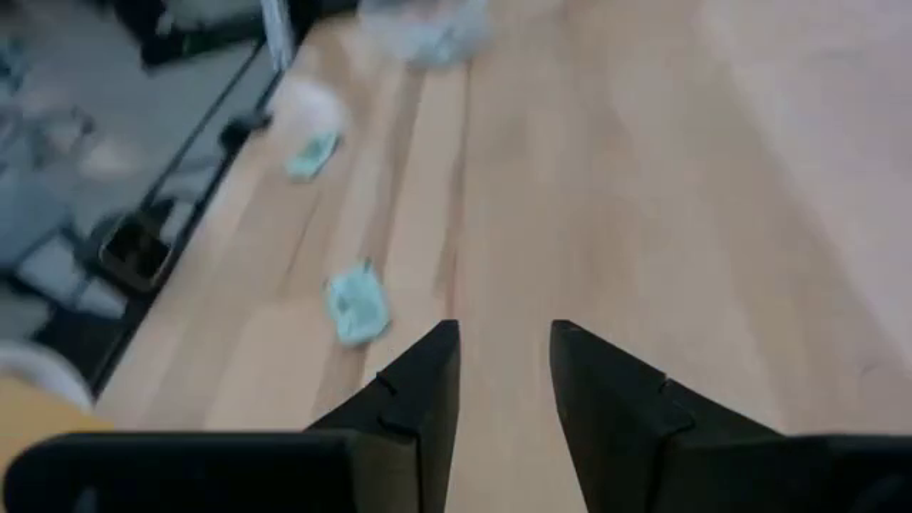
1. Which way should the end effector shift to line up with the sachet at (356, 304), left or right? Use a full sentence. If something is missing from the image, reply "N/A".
In the photo, the sachet at (356, 304) is found to the left of the gripper.
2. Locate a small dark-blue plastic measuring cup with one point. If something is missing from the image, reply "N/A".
N/A
